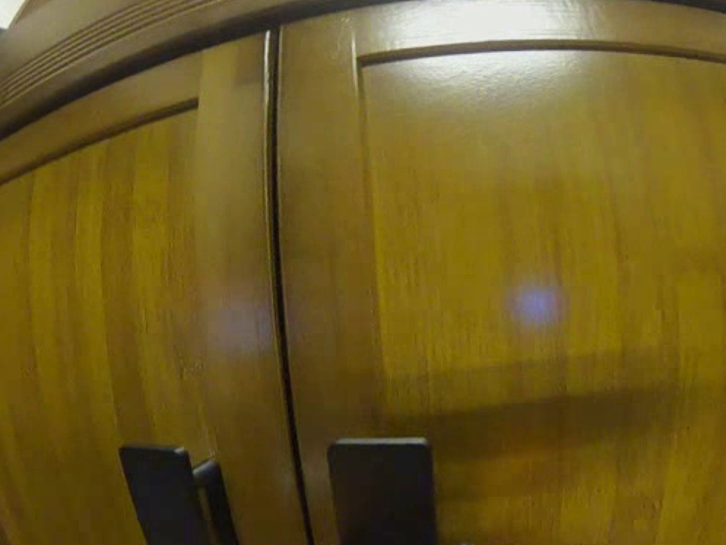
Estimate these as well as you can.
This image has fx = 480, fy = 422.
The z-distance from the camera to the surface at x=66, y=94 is 20.8 centimeters.
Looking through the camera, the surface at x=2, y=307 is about 20.8 centimeters away.
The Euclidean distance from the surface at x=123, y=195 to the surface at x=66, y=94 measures 10.2 centimeters.
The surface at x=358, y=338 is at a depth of 15.3 centimeters.
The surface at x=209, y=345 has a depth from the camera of 16.8 centimeters.
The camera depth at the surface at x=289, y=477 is 15.5 centimeters.
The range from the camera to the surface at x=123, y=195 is 18.6 centimeters.
